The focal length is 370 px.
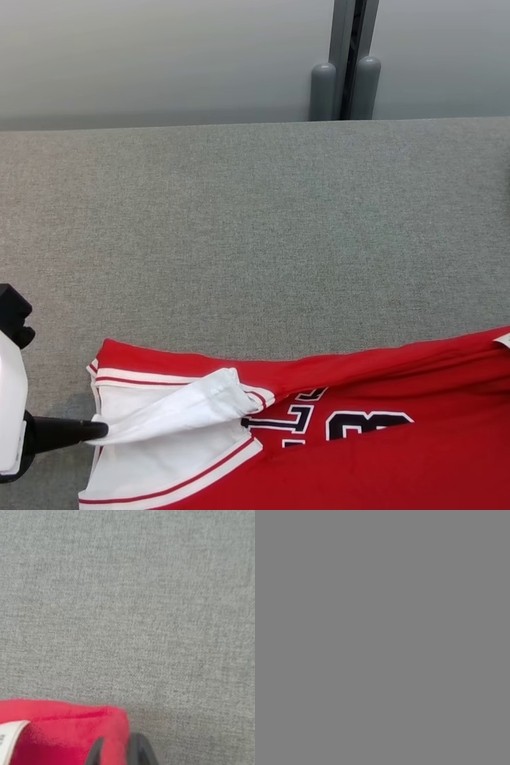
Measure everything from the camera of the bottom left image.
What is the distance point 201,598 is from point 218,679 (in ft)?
0.117

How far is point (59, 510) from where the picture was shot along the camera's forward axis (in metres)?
0.203

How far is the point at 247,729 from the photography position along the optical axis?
14.4 cm

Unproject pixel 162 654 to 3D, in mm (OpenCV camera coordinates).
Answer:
(15, 8, 163)

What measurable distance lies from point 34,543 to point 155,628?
0.084 meters

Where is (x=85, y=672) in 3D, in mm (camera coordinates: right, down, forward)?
(-19, 16, 173)

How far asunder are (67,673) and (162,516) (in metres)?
0.085

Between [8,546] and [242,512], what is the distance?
0.120m

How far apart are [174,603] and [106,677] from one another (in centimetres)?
4.4

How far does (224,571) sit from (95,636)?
0.063 meters

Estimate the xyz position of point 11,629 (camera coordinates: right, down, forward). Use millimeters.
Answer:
(-60, -4, 192)

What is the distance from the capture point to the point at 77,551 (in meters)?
0.192

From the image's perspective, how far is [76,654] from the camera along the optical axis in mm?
176

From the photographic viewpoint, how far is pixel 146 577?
0.175 m

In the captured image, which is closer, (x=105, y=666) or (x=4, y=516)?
(x=105, y=666)

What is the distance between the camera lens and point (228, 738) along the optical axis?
14.5 cm

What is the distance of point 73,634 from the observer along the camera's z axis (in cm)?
17.9

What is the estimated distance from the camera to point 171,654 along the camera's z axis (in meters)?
0.161

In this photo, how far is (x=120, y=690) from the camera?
165 mm
